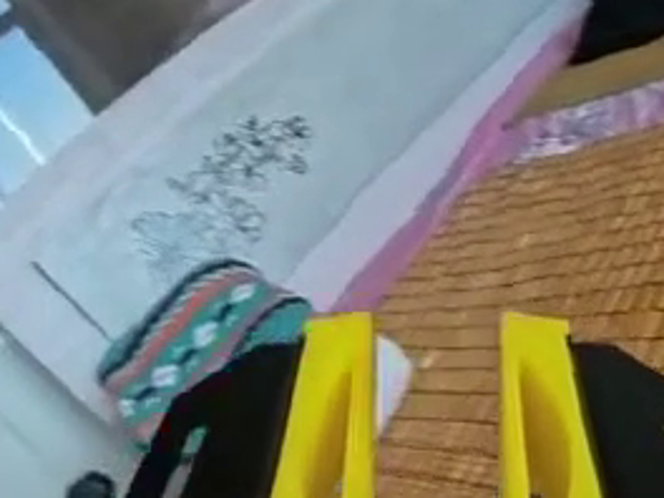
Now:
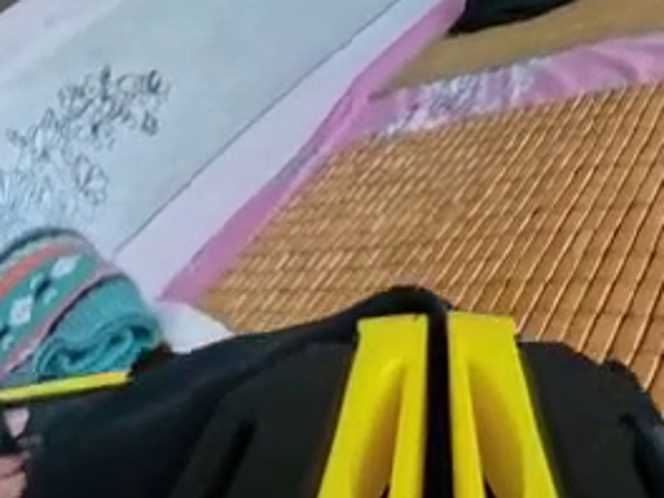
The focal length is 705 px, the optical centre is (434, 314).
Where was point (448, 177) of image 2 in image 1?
[588, 195]
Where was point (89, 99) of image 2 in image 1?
[240, 145]
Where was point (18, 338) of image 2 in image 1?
[204, 358]
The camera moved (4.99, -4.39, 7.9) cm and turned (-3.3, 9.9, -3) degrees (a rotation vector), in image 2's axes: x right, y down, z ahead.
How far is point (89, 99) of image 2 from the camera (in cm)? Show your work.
In image 1: (240, 145)
Lens distortion: too large to triangulate
Depth by eye ≈ 140.3 cm
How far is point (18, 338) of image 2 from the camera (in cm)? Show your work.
In image 1: (204, 358)
Lens distortion: too large to triangulate
Depth by eye ≈ 93.7 cm
